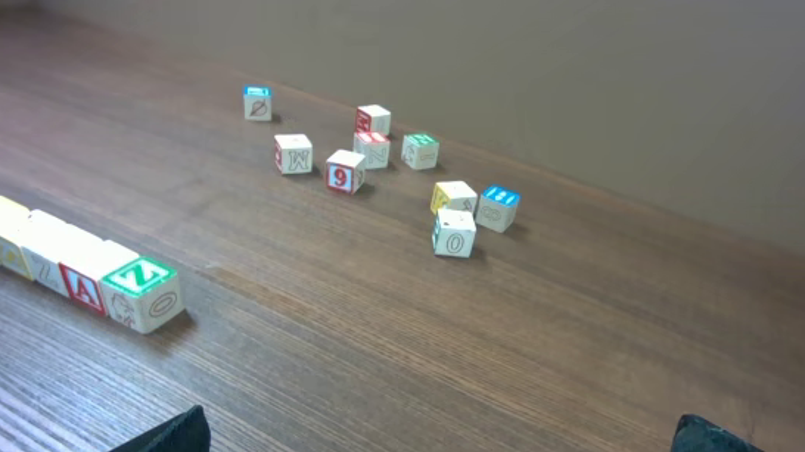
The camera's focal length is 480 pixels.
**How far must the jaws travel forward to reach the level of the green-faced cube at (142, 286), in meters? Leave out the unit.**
0.170

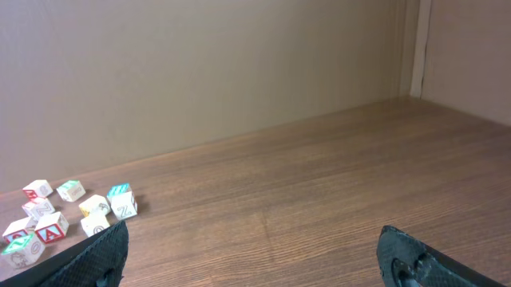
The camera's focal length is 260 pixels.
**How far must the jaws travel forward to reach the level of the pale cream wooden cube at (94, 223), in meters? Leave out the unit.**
0.221

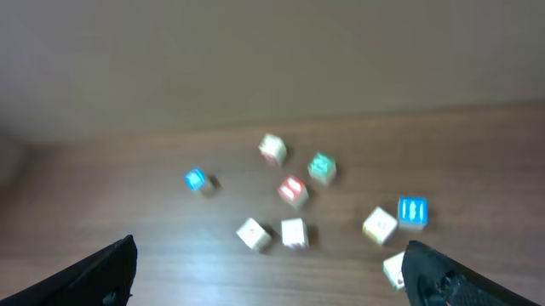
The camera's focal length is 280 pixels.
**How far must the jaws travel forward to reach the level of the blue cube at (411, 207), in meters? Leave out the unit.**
0.212

